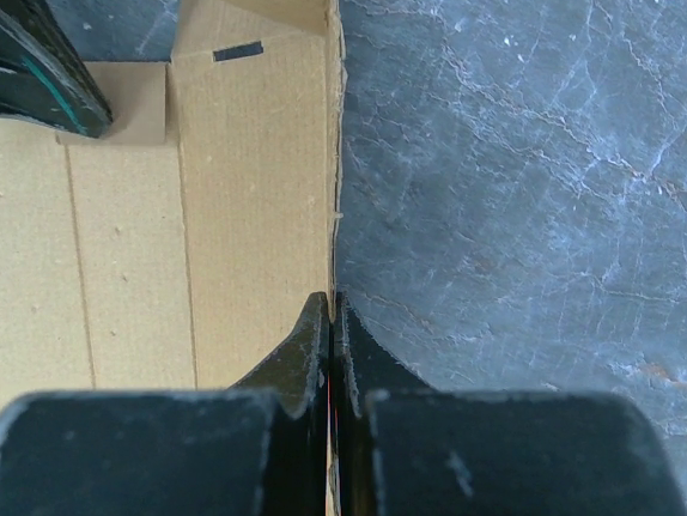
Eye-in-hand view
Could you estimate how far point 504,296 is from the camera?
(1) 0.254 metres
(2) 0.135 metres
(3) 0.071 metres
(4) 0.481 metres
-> 1
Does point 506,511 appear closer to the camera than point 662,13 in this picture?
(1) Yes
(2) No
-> 1
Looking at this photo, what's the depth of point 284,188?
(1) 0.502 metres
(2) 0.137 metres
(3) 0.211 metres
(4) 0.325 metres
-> 3
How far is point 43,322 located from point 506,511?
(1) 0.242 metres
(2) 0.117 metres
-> 1
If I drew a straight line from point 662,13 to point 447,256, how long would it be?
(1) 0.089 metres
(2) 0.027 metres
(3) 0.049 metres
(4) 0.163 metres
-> 4
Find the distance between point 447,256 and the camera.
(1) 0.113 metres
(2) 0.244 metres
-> 2
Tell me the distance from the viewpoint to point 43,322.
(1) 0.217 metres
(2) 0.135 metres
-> 1
